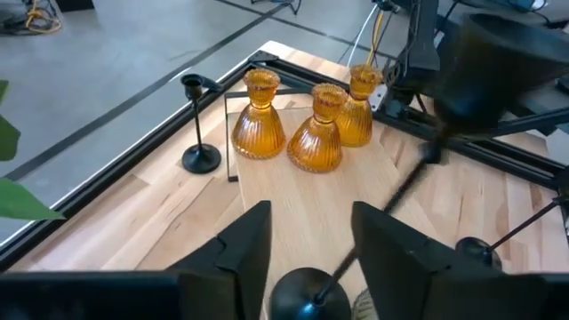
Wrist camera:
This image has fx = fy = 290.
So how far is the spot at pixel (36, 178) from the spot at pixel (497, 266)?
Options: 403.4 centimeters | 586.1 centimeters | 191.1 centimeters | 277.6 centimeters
191.1 centimeters
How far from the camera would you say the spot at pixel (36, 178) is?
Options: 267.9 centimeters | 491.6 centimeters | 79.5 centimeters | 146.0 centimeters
146.0 centimeters
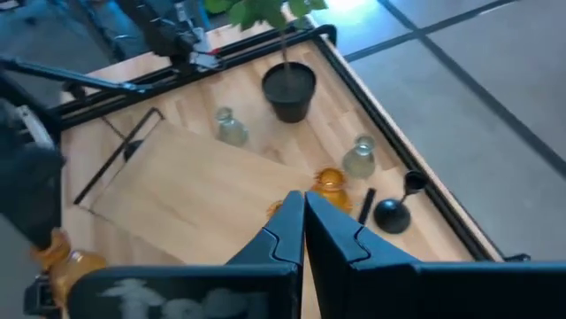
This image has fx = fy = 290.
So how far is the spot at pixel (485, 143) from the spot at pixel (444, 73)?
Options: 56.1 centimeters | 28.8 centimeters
56.1 centimeters
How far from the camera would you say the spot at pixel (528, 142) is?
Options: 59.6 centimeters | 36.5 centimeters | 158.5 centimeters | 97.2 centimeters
158.5 centimeters
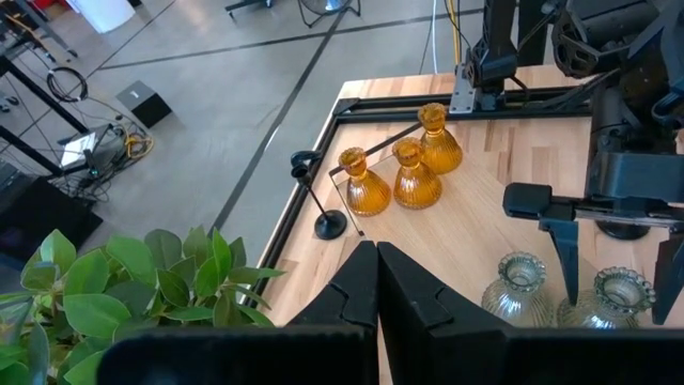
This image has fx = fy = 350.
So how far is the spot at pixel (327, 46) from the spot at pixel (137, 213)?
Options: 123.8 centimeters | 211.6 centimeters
211.6 centimeters
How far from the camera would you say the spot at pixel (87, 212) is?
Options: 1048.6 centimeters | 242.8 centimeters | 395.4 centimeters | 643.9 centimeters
242.8 centimeters
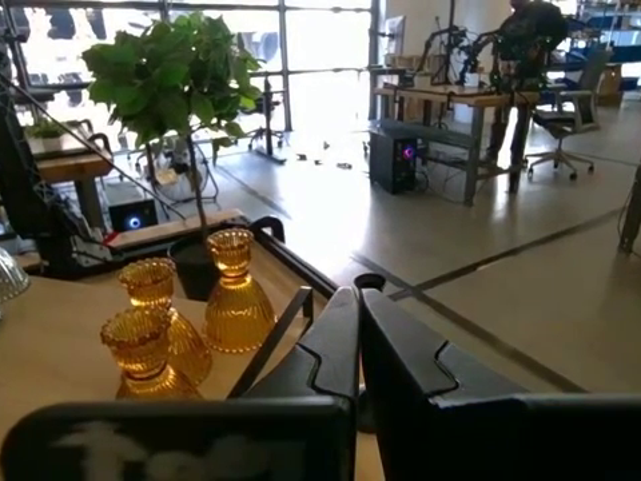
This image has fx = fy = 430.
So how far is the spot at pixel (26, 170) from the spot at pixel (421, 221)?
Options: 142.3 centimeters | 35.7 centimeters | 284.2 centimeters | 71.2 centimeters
284.2 centimeters
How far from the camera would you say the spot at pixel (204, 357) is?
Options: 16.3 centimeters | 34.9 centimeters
34.9 centimeters
